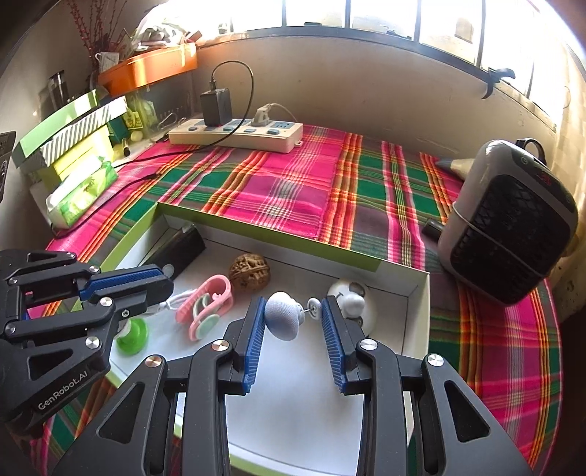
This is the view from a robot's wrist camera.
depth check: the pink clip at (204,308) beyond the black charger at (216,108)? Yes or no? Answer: no
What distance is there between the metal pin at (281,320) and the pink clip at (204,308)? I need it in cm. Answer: 6.7 centimetres
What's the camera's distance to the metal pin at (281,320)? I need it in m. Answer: 0.102 metres
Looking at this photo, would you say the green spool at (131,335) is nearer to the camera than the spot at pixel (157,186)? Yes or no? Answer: yes
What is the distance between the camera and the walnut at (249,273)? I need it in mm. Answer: 149 millimetres
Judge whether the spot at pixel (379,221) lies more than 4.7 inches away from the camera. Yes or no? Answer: yes
